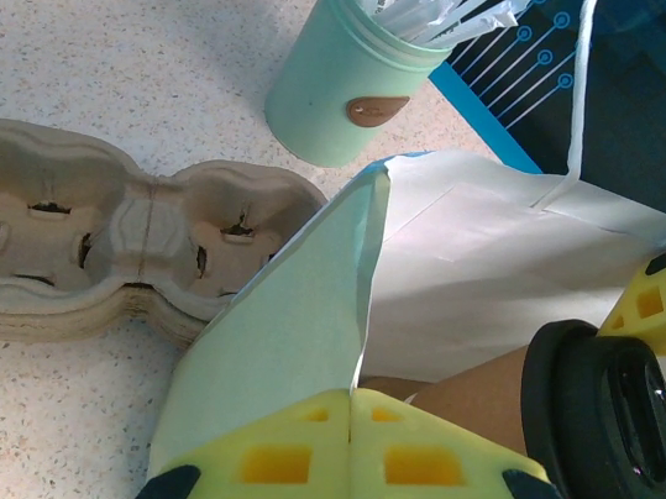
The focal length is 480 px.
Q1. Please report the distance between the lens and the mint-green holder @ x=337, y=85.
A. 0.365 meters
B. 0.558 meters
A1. A

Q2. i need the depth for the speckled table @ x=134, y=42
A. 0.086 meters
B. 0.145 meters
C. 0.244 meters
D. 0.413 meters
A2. D

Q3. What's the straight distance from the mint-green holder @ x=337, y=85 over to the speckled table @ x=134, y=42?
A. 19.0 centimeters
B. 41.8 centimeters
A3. A

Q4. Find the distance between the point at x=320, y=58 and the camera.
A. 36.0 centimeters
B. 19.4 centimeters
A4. A

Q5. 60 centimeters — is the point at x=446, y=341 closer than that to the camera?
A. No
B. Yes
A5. B

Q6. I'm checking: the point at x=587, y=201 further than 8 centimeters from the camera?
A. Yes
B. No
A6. A

